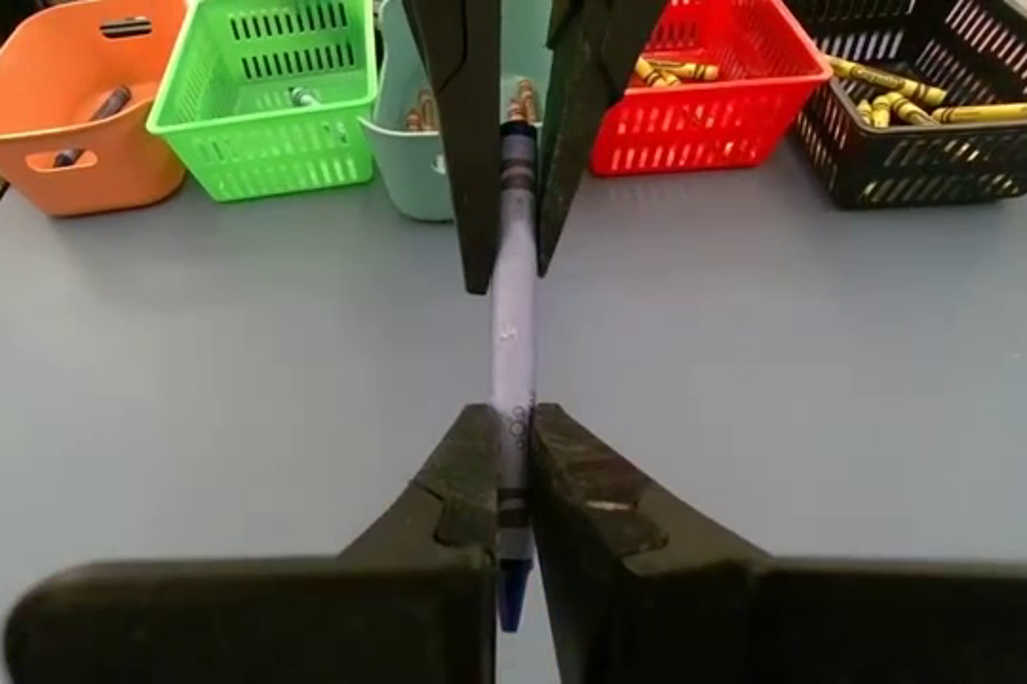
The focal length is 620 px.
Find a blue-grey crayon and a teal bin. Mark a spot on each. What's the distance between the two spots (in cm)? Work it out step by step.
Blue-grey crayon: at (514, 285), depth ≈ 10.7 cm
Teal bin: at (407, 151), depth ≈ 28.0 cm
Offset across the image ≈ 8.2 cm
Depth offset = 28.0 − 10.7 = 17.3 cm
Total distance = √(offset across the image² + depth offset²) = √(8.2² + 17.3²) = 19.1 cm
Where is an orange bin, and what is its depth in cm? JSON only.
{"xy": [90, 46], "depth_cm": 40.1}
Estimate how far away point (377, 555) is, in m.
0.057
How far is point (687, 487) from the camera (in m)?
0.218
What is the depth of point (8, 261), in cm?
33.0
